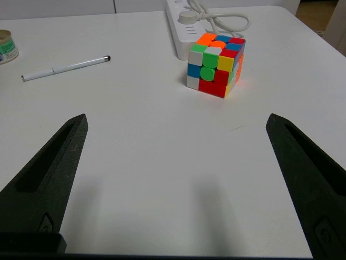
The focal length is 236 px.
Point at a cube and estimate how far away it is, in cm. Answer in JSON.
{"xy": [216, 64], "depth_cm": 28.7}
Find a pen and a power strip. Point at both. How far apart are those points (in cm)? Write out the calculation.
Pen: at (66, 68), depth ≈ 37.7 cm
Power strip: at (183, 32), depth ≈ 40.7 cm
Gap in the image plane ≈ 20.4 cm
Depth gap = 40.7 - 37.7 = 3.0 cm
Distance = √(gap in the image plane² + depth gap²) = √(20.4² + 3.0²) = 20.6 cm
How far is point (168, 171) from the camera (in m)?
0.221
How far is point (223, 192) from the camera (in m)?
0.202
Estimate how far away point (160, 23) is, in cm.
52.6
